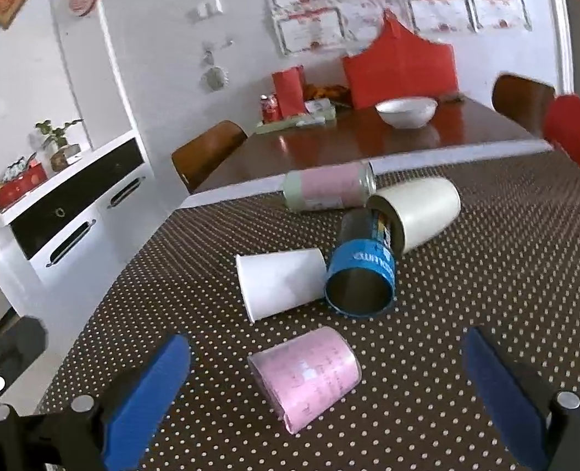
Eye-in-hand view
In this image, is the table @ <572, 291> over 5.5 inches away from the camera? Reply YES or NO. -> YES
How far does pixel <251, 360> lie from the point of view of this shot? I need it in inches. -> 9.5
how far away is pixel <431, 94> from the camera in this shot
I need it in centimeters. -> 109.5
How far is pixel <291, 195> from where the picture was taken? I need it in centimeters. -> 52.4
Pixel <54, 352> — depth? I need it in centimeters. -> 106.6
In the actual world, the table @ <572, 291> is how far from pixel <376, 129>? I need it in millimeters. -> 723
